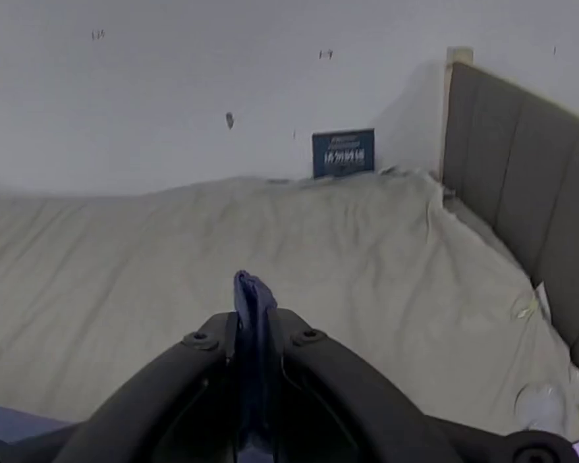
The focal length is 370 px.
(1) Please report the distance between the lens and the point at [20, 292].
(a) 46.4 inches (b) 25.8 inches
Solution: b
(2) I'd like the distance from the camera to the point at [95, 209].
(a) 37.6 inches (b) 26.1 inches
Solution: a
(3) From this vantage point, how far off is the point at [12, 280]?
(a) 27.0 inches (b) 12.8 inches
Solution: a
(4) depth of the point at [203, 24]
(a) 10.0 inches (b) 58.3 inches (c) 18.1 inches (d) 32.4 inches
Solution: d
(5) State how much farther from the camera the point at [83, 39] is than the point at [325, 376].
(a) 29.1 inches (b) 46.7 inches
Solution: a
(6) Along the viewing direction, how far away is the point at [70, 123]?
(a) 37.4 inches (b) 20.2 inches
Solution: a
